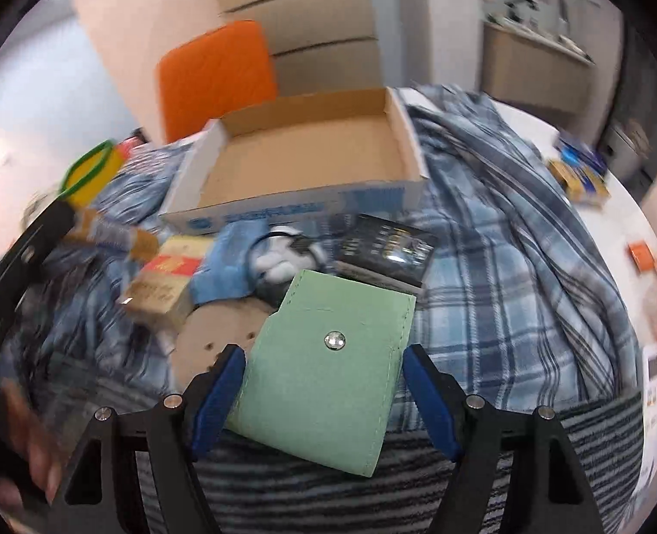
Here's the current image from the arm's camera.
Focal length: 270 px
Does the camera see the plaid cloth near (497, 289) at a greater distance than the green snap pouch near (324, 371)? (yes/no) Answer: yes
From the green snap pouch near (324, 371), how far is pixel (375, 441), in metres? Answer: 0.039 m
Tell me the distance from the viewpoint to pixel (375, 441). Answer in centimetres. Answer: 9.1 cm
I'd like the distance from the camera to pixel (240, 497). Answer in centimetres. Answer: 10.2 cm
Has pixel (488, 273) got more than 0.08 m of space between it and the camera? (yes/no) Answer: yes
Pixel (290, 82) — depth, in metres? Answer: 0.829 m
